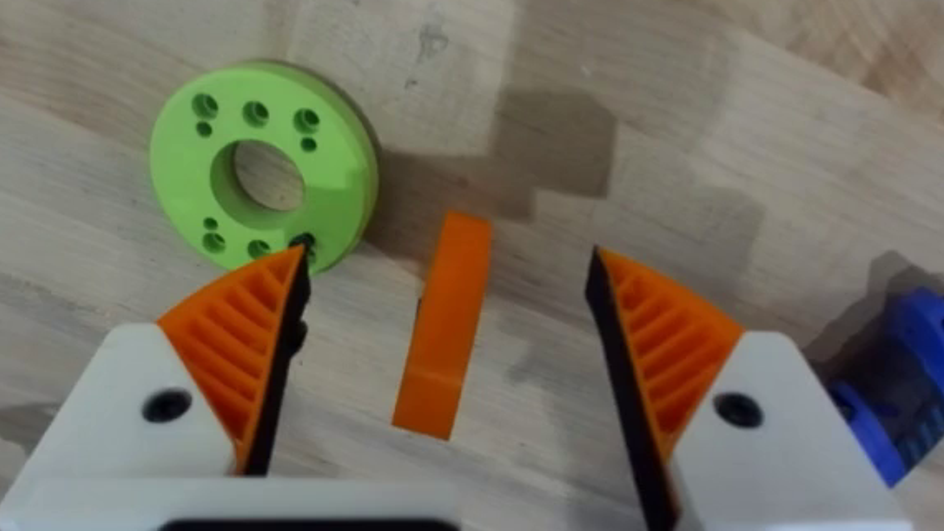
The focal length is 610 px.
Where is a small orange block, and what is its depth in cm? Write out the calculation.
Position in the image: (455, 290)
Opposite edges: (416, 317), (474, 331)
Size in the image = √((474 - 416)² + (331 - 317)²) = 60 px
True size ≈ 2.0 cm
Distance from the camera = focal length × true size / size in the image = 610 × 2.0 / 60 = 20.3 cm
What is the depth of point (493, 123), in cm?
23.7
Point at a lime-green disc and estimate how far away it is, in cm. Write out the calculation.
Position in the image: (263, 103)
Opposite edges: (150, 162), (376, 171)
Size in the image = √((376 - 150)² + (171 - 162)²) = 226 px
True size ≈ 8.8 cm
Distance from the camera = focal length × true size / size in the image = 610 × 8.8 / 226 = 23.8 cm
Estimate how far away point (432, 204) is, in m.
0.254
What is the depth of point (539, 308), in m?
0.273
